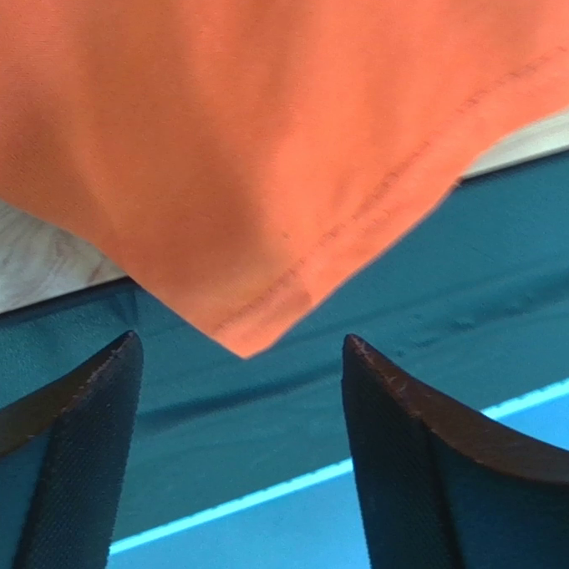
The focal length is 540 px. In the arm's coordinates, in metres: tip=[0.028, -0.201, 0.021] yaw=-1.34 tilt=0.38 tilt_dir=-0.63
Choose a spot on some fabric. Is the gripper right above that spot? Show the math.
Fabric: pixel (230, 116)
Where the gripper would land: (230, 317)
Gap right in the image: about 0.001 m
Gap up in the image: about 0.058 m
Image right, in the arm's axes = (cos(yaw), sin(yaw)) = (cos(-1.34), sin(-1.34)) = (0.229, -0.973)
Image up, in the arm's axes = (-sin(yaw), cos(yaw)) = (0.973, 0.229)
Move = gap right * image right + gap up * image up = 0.001 * (0.229, -0.973) + 0.058 * (0.973, 0.229) = (0.057, 0.012) m
New position = tip + move = (0.028, -0.201) + (0.057, 0.012) = (0.085, -0.189) m
Length of the move = sqrt(0.057^2 + 0.012^2) = 0.058 m
Lined up (within 0.02 m)? 0.058 >= 0.02, so no
